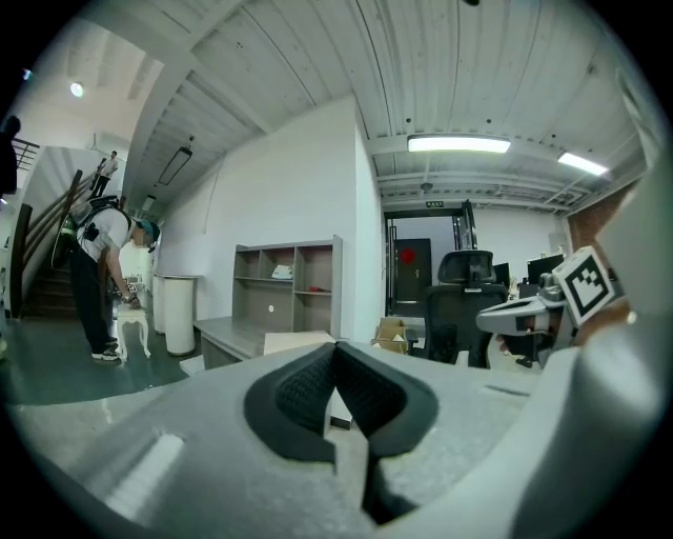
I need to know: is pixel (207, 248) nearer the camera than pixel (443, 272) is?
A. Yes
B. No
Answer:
B. No
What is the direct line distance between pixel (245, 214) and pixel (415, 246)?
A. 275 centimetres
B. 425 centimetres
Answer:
B. 425 centimetres
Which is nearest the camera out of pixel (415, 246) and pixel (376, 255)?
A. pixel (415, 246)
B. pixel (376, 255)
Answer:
B. pixel (376, 255)
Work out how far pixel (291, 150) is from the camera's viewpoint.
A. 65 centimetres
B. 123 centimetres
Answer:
B. 123 centimetres
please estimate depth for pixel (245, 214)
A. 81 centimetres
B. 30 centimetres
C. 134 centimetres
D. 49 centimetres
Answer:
C. 134 centimetres
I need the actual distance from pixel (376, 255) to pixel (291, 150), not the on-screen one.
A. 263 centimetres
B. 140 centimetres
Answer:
B. 140 centimetres
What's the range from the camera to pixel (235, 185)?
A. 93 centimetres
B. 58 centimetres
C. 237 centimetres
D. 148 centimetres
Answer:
D. 148 centimetres
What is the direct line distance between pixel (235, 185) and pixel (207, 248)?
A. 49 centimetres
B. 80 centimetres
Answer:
B. 80 centimetres
